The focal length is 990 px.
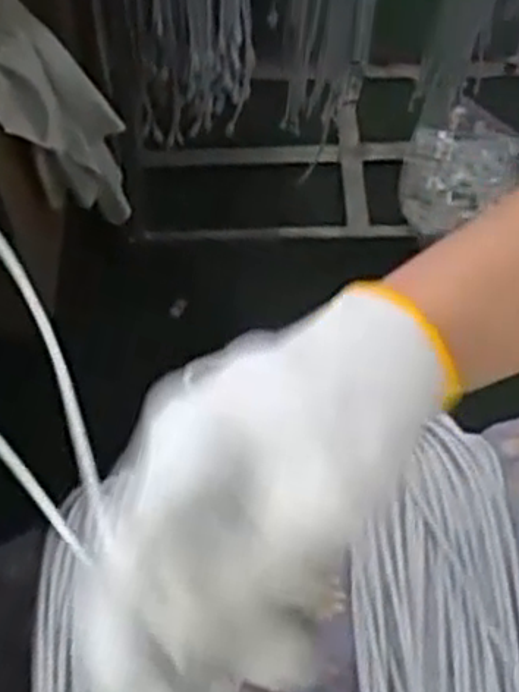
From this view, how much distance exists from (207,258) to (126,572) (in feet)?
2.90

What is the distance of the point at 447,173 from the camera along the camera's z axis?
1.16 metres

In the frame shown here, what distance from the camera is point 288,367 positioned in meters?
0.31

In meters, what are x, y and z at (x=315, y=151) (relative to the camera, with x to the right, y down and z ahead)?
(0.069, -0.239, 1.199)

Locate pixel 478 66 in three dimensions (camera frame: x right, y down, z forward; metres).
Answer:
(0.270, -0.343, 1.193)

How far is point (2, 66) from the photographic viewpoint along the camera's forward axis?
78.1 cm

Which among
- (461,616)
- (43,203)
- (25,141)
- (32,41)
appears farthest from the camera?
(43,203)

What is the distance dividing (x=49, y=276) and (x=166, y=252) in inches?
7.18

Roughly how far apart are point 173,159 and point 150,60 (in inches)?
11.17

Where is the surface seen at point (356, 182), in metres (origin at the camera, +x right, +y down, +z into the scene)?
(0.118, -0.199, 1.190)

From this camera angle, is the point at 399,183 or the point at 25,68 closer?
the point at 25,68

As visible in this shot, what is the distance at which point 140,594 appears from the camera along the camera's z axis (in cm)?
28.8

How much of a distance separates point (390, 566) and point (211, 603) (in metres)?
0.18

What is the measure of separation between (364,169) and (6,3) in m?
0.55

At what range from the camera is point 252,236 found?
3.748 feet

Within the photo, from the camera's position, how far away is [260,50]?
1.14 m

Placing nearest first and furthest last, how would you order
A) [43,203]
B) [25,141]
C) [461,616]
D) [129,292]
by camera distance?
[461,616] < [25,141] < [43,203] < [129,292]

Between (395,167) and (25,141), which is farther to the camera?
(395,167)

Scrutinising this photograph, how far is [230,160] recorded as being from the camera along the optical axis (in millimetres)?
1200

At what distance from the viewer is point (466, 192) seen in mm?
1150

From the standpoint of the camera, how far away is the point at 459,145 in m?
1.16

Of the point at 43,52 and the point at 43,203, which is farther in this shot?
the point at 43,203

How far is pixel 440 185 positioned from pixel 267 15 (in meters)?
0.28
